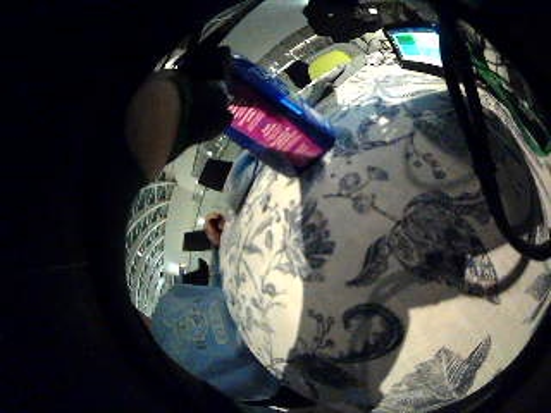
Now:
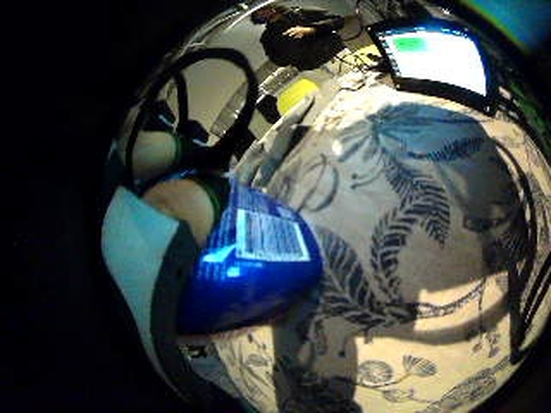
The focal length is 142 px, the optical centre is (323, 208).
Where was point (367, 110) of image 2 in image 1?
[376, 77]
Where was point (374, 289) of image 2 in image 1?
[358, 142]
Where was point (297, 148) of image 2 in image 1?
[327, 98]
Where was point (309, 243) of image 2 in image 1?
[328, 128]
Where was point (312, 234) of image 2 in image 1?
[330, 128]
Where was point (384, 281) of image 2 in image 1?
[364, 138]
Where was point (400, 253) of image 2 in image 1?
[373, 128]
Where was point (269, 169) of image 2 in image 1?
hidden
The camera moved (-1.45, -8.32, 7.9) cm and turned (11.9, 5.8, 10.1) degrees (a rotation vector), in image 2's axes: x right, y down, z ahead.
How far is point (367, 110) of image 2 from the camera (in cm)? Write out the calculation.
Match in image 1: (376, 77)
Lens distortion: too large to triangulate
Estimated depth ≈ 13.2 cm
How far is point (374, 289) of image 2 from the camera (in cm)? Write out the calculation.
Match in image 1: (358, 142)
Lens distortion: too large to triangulate
Estimated depth ≈ 6.2 cm
